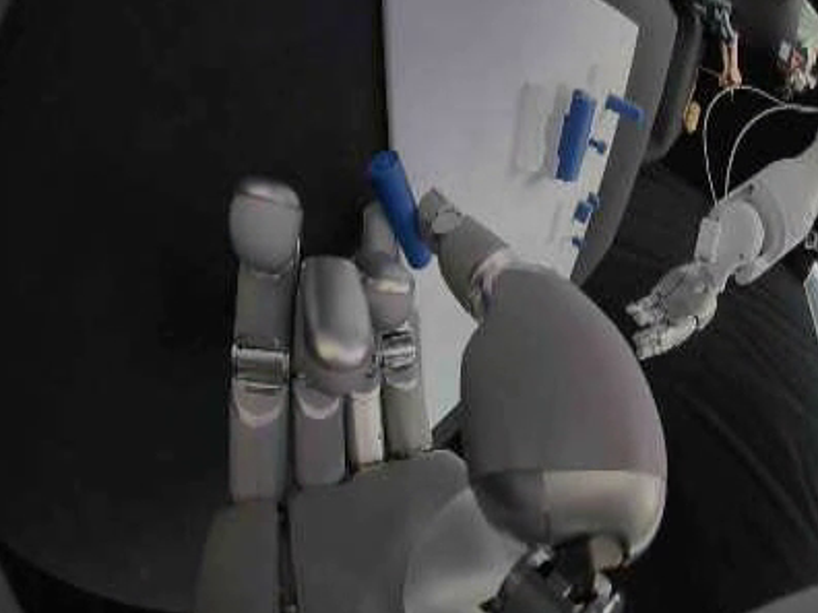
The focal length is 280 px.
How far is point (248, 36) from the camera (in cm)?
6.9
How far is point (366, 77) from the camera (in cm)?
10.6
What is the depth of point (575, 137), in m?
0.185
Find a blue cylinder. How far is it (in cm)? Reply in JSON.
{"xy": [577, 124], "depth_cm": 17.9}
